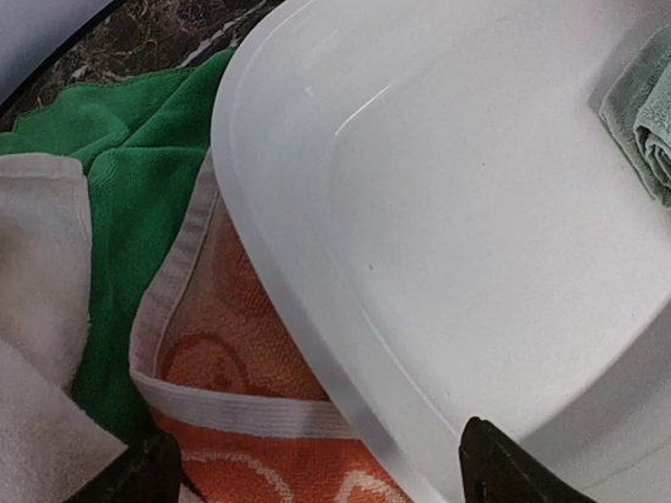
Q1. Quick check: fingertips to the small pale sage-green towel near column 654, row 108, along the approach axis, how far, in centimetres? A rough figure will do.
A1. 11

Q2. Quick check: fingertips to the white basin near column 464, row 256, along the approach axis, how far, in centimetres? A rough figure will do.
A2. 11

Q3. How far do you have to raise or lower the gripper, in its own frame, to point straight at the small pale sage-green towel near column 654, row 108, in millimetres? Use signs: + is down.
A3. -82

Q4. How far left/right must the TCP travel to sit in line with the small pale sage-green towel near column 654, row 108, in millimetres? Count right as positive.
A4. +178

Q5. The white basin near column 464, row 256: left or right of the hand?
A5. right

